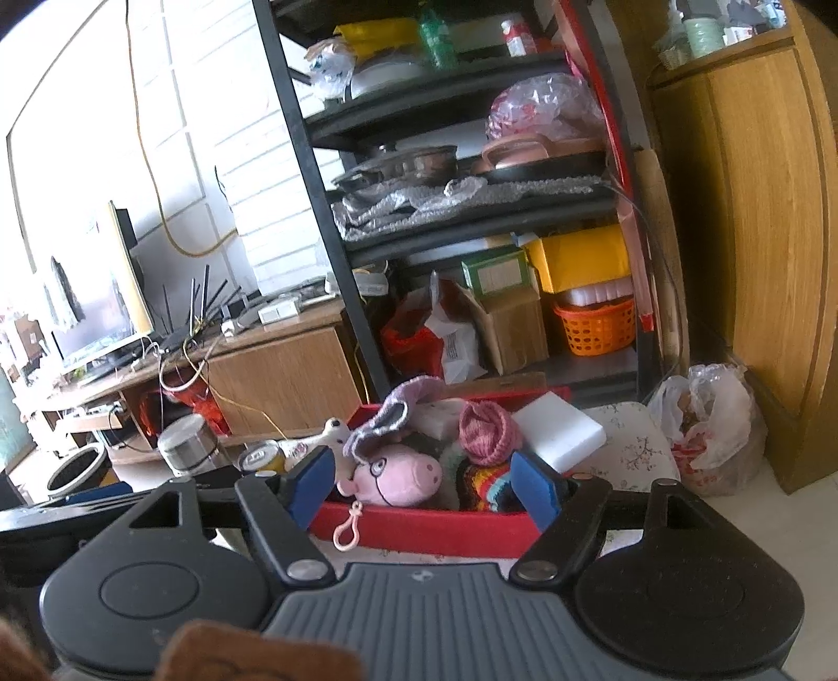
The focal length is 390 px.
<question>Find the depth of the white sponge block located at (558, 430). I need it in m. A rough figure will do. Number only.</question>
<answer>0.34</answer>
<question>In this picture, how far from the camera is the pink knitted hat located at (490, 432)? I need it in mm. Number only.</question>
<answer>331</answer>
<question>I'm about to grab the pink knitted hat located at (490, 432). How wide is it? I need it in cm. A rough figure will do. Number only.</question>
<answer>5</answer>
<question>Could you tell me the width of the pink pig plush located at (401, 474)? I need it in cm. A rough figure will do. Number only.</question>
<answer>6</answer>
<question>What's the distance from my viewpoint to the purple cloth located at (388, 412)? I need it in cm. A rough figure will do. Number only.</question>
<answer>34</answer>
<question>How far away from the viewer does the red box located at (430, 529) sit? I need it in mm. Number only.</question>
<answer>330</answer>
